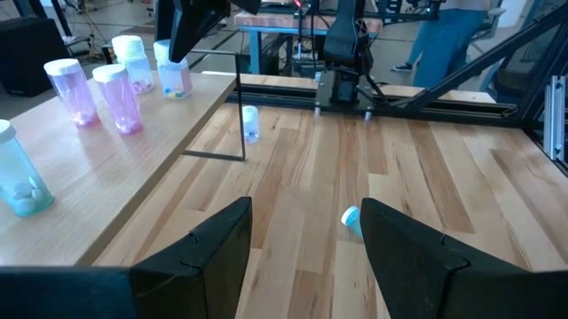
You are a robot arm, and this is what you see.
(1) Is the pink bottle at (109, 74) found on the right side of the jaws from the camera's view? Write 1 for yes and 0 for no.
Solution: 0
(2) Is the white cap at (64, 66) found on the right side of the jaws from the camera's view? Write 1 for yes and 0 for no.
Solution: 0
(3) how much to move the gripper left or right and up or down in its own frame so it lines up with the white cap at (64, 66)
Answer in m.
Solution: 0.212m to the left, 0.048m up.
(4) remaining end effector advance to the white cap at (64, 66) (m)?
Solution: 0.175m.
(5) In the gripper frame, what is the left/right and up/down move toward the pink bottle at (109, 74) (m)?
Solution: 0.161m to the left, 0.042m up.
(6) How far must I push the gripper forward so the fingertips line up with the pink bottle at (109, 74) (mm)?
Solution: 157mm.
